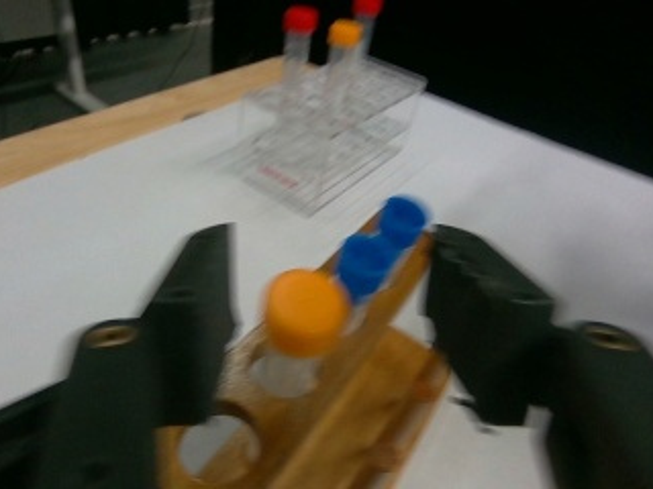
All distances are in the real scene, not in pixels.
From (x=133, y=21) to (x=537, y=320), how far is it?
260.8 cm

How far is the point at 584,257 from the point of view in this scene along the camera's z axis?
1.216ft

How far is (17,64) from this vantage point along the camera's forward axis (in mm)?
1763

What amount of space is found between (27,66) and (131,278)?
204.9cm

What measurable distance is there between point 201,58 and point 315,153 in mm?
2164

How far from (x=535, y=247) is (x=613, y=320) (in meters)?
0.08

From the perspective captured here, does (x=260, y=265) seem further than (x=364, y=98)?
No

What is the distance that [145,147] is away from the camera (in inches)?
14.68

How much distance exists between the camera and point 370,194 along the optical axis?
38.3cm

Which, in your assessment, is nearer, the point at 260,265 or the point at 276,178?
the point at 260,265

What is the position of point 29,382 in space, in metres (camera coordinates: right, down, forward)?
(-0.144, 0.067, 0.202)

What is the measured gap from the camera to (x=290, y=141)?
335 mm

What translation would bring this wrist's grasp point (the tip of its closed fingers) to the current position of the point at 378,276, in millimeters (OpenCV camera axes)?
(15, 2, 16)

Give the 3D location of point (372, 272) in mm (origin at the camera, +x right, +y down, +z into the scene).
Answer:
(13, 8, 130)

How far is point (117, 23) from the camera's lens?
6.942ft

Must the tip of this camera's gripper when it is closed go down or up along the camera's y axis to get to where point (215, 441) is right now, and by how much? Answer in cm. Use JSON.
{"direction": "down", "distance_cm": 8.1}

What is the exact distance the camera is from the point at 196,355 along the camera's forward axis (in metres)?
0.07

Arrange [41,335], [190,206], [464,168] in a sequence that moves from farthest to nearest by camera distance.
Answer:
[464,168] → [190,206] → [41,335]

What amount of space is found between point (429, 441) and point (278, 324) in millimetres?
157

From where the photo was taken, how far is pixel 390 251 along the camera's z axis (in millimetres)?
137

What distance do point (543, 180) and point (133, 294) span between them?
402 mm

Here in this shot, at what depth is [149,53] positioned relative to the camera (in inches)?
83.38

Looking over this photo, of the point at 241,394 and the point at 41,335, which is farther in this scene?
the point at 41,335

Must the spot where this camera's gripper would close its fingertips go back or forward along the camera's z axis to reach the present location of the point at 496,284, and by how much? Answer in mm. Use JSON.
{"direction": "back", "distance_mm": 34}

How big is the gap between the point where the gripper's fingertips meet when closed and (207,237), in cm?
3.4

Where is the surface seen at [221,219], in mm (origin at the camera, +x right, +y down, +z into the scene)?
(-78, -19, 321)

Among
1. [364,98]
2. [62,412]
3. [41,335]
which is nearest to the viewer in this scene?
[62,412]
